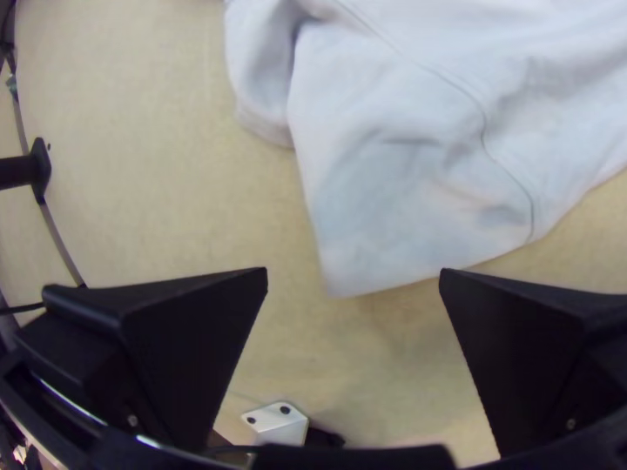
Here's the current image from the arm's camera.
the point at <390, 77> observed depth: 5.1 in
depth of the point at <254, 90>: 5.6 in
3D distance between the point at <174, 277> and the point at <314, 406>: 5.3 in
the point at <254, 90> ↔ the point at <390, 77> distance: 2.8 in
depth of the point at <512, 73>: 4.6 in
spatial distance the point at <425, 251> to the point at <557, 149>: 3.9 in
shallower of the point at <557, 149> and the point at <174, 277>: The point at <557, 149>
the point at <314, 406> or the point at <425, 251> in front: The point at <425, 251>
